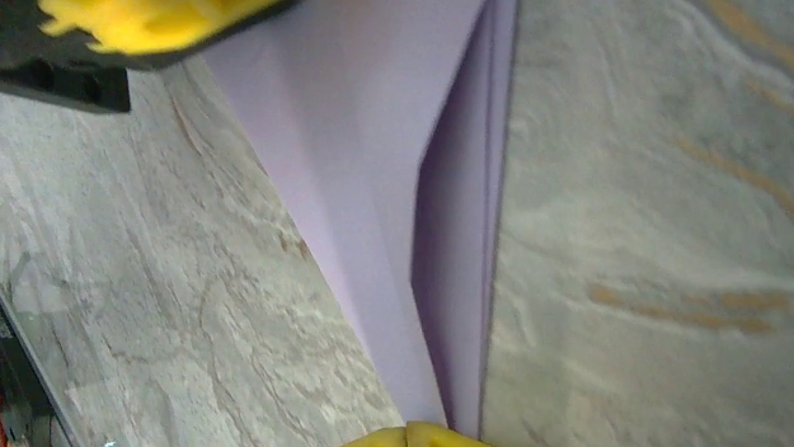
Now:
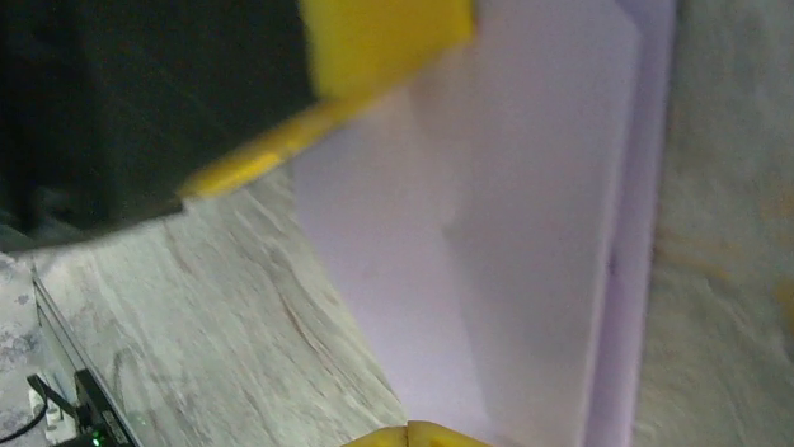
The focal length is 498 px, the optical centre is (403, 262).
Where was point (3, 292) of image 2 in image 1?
out of view
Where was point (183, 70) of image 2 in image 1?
out of view
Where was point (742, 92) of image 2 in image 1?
out of view
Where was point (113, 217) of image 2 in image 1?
moved
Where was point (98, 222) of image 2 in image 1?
moved
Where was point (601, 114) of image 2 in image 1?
out of view
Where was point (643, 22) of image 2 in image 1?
out of view
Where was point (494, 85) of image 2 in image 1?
out of view
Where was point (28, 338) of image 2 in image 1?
out of view
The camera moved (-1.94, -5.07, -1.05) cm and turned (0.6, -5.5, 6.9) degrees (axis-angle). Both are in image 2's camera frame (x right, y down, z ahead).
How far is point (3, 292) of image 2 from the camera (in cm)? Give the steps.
In image 1: out of view, so can't triangulate
Depth ≈ 55.7 cm
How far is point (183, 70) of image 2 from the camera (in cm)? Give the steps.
In image 1: out of view, so can't triangulate
Depth ≈ 6.8 cm
